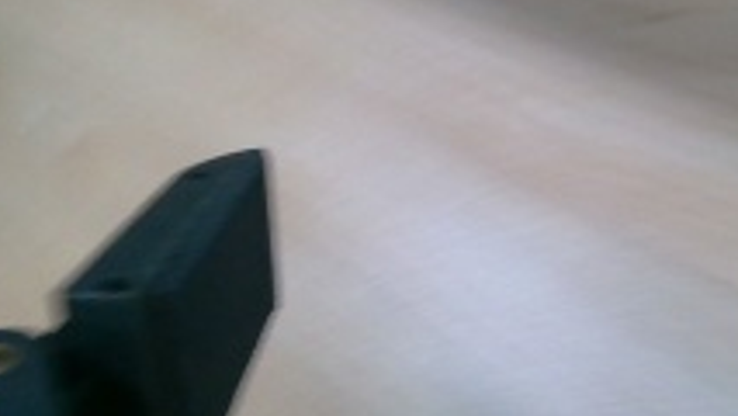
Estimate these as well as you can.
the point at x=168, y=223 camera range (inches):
3
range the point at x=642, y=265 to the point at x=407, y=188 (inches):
2
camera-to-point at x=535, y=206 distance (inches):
7
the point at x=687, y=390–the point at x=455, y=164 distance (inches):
3
